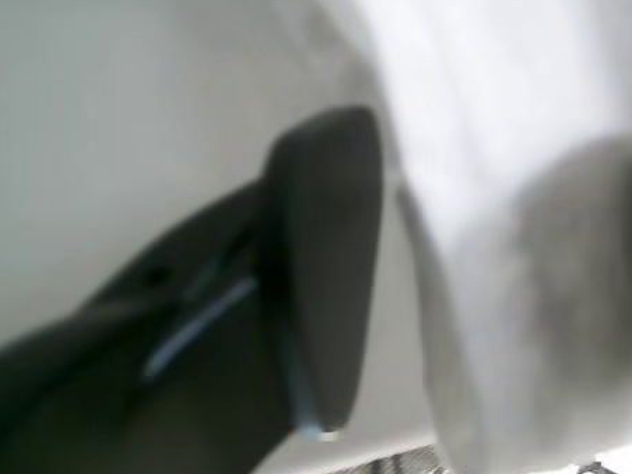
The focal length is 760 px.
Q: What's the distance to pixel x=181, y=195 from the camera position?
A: 159 millimetres
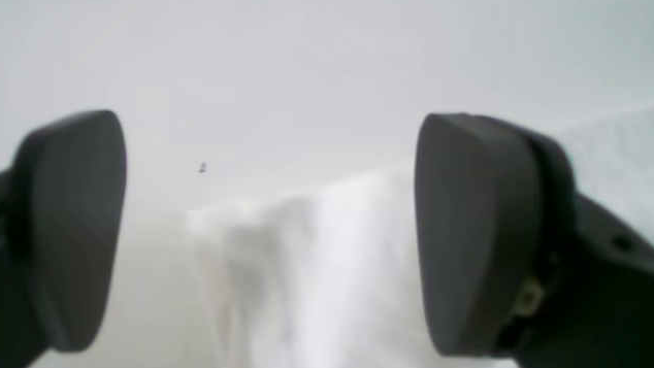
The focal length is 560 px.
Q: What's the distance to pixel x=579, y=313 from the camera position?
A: 78 millimetres
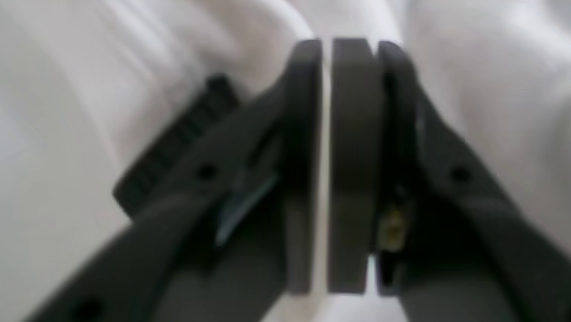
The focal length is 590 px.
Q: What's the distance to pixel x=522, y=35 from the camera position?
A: 139 millimetres
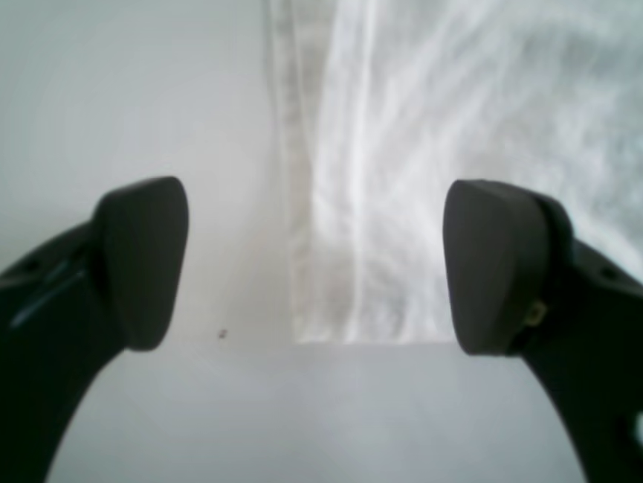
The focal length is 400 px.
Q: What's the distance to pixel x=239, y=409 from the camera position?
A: 143 millimetres
